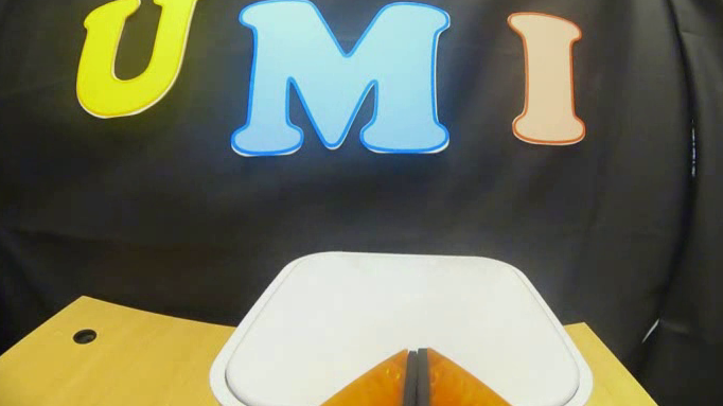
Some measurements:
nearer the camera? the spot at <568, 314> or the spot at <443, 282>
spot at <443, 282>
